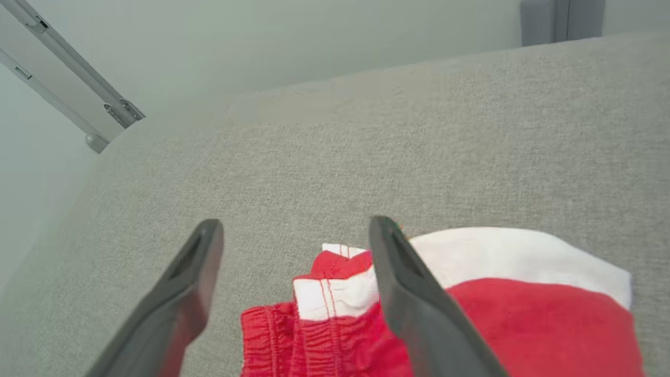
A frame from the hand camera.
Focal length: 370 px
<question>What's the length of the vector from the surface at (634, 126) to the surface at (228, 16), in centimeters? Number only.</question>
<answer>62.9</answer>
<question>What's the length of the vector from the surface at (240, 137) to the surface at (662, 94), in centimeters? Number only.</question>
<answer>32.4</answer>
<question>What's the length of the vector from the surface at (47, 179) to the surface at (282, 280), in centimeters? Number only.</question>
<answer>78.9</answer>
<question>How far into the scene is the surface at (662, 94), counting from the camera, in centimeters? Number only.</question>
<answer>24.3</answer>
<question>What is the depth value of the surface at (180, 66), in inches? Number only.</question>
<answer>31.1</answer>
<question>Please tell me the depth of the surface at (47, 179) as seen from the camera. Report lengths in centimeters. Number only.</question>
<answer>74.6</answer>
